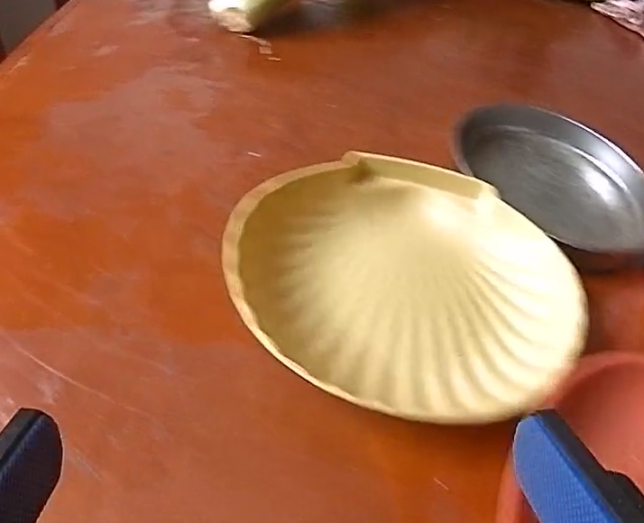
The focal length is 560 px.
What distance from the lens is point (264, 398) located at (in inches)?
8.00

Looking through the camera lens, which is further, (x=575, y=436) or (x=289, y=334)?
(x=289, y=334)

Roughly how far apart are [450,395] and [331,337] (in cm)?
5.2

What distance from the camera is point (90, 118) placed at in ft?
1.03

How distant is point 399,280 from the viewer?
0.24m

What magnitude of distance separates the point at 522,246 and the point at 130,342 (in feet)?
0.59

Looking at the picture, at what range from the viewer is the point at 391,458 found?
192mm

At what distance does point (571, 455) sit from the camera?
90 mm

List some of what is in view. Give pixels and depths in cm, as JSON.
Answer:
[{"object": "shallow steel pan", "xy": [560, 185], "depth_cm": 32.5}, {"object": "yellow shell-shaped plate", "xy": [402, 289], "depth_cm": 24.2}, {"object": "round wooden table", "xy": [136, 257], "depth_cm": 24.2}]

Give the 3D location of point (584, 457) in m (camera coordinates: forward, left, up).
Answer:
(0.089, -0.048, -0.036)

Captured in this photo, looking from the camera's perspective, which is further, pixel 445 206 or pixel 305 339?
pixel 445 206

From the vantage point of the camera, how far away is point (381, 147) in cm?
32.6

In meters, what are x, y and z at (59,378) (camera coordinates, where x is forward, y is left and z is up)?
(0.195, 0.102, -0.046)

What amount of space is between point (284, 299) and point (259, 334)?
0.04 m

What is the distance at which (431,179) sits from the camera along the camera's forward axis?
10.74 inches

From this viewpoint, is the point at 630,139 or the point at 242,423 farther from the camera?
the point at 630,139

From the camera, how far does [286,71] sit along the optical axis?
1.240ft

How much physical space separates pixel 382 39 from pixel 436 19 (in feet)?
0.30
